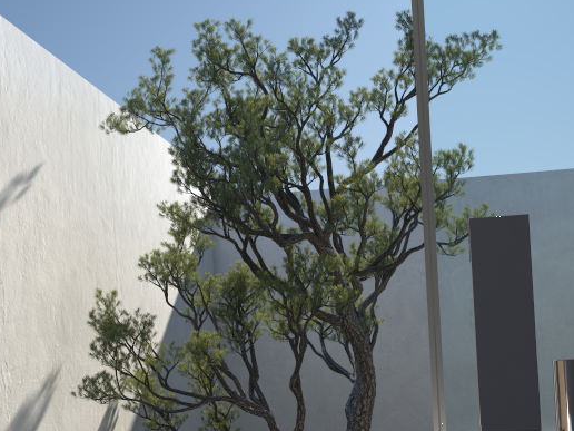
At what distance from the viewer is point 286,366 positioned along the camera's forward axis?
9404mm

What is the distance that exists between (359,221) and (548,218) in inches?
88.7

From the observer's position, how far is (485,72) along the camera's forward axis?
3.54 m

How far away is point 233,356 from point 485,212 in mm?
6319

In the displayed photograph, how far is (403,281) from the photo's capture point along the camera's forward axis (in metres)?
9.33

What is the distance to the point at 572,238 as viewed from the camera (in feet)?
11.2

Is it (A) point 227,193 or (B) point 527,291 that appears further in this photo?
(A) point 227,193

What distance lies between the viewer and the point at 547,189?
135 inches

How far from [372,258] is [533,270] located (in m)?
3.29

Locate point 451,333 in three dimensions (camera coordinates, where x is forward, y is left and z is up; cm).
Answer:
(342, -57, -41)

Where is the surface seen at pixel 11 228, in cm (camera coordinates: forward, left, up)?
(537, 151, -7)

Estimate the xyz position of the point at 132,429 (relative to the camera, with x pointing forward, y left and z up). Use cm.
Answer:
(697, 111, -154)

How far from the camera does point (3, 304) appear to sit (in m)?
5.18

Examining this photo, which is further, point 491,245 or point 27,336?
point 27,336

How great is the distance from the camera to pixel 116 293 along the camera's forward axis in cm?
601

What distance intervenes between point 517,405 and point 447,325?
259 centimetres

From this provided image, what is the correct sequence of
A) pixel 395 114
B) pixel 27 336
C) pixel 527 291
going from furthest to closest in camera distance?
pixel 395 114 → pixel 27 336 → pixel 527 291

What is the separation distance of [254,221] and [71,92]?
1435 mm

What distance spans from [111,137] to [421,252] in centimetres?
349

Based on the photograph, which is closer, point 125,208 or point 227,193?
point 227,193

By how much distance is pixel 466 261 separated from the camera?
11.3ft

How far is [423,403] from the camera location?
9.12m

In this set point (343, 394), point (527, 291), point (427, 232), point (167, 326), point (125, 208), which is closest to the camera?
point (527, 291)
